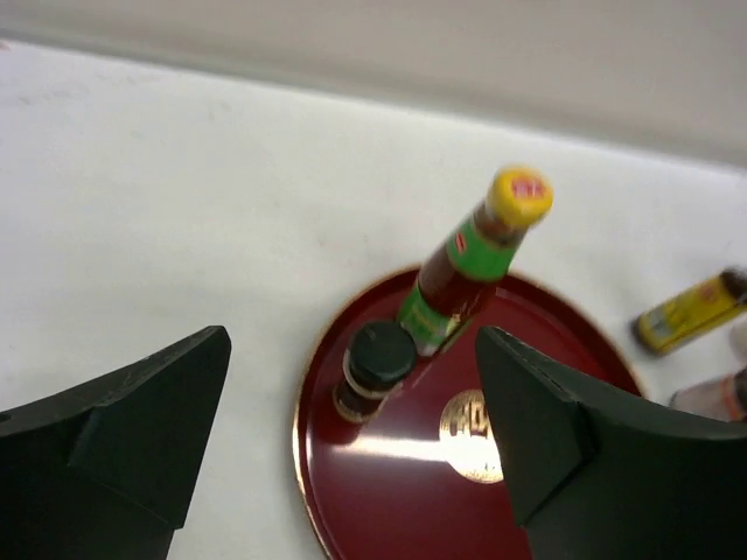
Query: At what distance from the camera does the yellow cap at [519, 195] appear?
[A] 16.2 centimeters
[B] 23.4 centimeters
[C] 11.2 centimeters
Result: B
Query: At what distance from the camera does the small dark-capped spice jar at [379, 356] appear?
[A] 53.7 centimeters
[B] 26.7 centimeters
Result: B
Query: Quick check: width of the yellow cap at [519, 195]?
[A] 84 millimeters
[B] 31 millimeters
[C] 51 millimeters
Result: B
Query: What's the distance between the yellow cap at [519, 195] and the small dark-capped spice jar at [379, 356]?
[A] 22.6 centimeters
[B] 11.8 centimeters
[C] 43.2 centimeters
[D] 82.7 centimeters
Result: B
